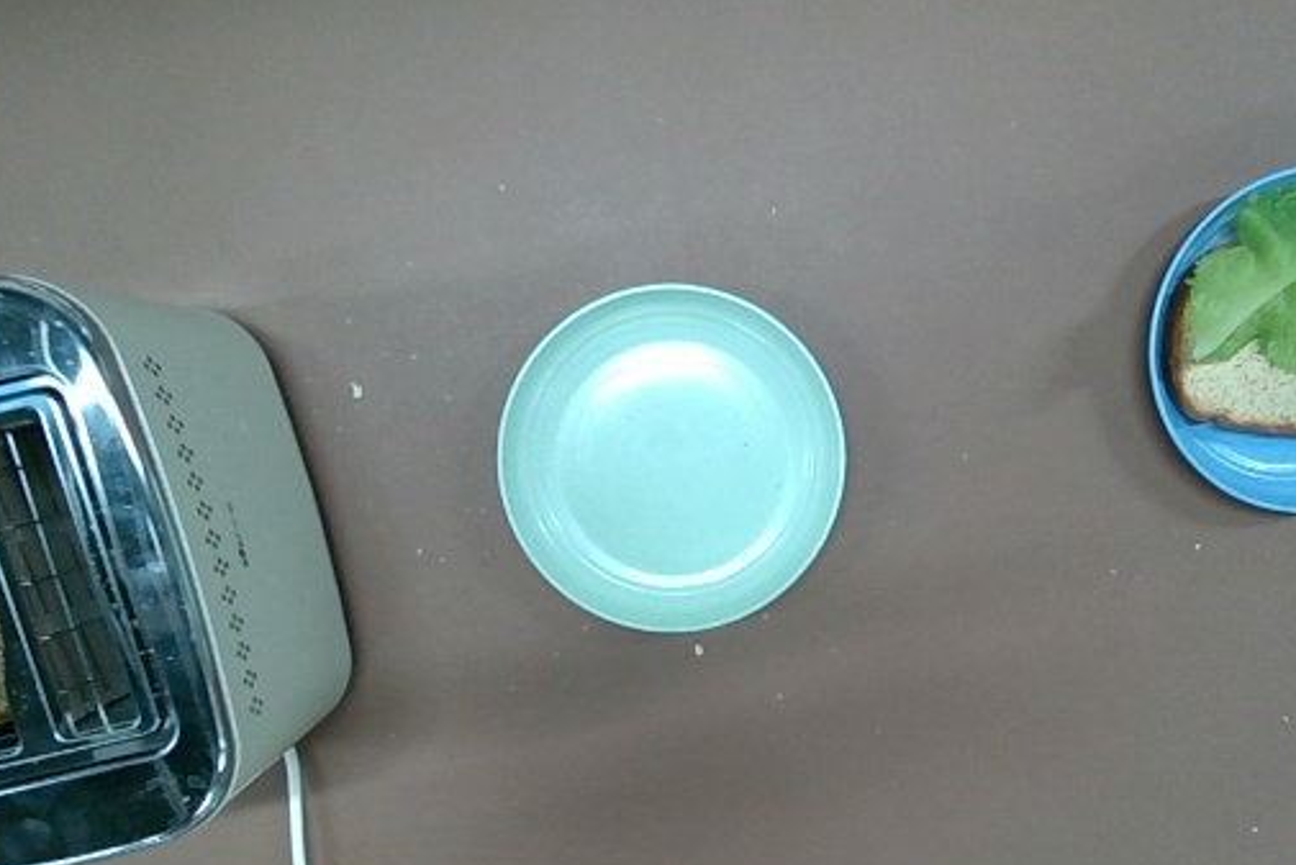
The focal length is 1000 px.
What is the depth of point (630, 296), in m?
0.553
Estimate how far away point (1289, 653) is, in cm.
61.6
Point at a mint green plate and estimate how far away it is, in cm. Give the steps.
Location: (671, 440)
Endpoints: (499, 458), (843, 458)
Apparent size = 843 - 499 = 344 px
Real size ~ 19.7 cm
Depth = focal length * real size / apparent size = 1000 * 19.7 / 344 = 57.3 cm
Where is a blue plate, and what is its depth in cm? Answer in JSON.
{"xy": [1271, 471], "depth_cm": 58.9}
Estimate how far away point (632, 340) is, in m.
0.568
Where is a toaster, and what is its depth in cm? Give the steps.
Location: (101, 440)
Endpoints: (116, 299), (116, 853)
Apparent size = 853 - 299 = 554 px
Real size ~ 24.1 cm
Depth = focal length * real size / apparent size = 1000 * 24.1 / 554 = 43.5 cm
